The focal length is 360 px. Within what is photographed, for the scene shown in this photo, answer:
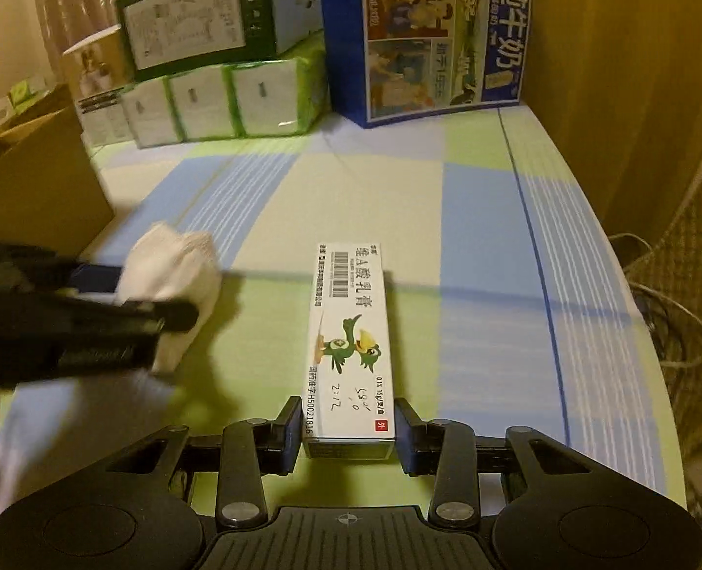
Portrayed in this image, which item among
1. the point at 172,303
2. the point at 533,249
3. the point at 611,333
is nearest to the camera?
the point at 172,303

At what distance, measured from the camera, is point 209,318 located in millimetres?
225

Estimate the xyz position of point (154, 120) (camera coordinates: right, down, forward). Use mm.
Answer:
(-255, -222, 395)

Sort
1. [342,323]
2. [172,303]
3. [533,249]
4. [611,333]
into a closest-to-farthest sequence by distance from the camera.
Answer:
[342,323], [172,303], [611,333], [533,249]

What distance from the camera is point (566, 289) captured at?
0.23 meters

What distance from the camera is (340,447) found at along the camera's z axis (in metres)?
0.12

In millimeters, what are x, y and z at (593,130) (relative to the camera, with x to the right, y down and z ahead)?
(445, -298, 522)

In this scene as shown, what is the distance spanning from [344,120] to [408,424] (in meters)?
0.41

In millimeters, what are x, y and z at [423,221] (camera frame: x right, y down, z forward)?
(57, -51, 283)

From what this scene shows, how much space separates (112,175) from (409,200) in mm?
374

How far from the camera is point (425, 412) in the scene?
0.18 metres

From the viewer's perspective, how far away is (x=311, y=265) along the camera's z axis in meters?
0.25

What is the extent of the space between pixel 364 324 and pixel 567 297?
162 millimetres

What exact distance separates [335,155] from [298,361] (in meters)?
0.24

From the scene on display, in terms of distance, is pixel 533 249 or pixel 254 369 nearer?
pixel 254 369

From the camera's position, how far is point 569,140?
0.55 metres

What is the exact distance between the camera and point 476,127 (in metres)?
0.41

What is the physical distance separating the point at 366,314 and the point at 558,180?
0.984 feet

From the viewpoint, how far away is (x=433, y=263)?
0.25 m

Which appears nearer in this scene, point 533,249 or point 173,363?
point 173,363

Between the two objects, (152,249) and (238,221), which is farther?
(238,221)

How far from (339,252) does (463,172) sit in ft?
0.68

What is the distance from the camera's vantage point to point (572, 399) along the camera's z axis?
175mm
